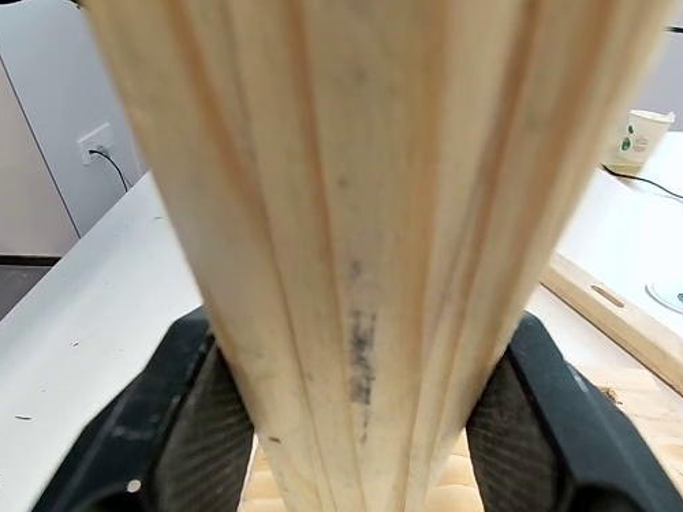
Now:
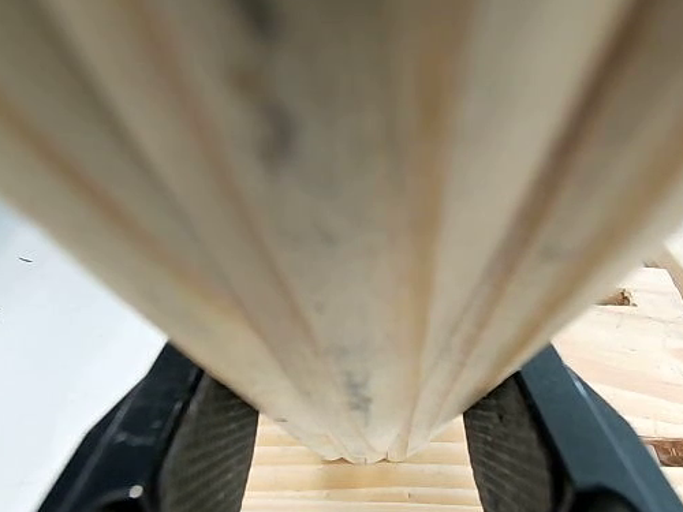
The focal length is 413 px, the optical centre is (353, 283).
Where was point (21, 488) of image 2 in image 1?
out of view
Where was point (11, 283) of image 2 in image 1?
[4, 450]
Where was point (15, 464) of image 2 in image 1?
out of view
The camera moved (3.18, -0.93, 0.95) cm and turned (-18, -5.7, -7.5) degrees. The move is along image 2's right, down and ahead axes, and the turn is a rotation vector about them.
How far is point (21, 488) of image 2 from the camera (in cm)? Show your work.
In image 1: out of view, so can't triangulate
Depth ≈ 18.0 cm
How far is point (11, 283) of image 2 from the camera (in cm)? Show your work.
In image 1: (4, 450)
Lens distortion: small
Corrected for the turn = (4, 450) rotated by (18, 5.7, 7.5) degrees = (77, 268)
Parallax in x = 77 − 11 = 66 px
Pixels from centre = 77 − 353 = -276 px
Depth = (focal length × move right − pixels from centre × move ahead) / parallax = (413 × 3.18 − (-276) × 0.95) / 66 = (1313.34 − (-262.2)) / 66 = 1575.54 / 66 = 23.9 cm
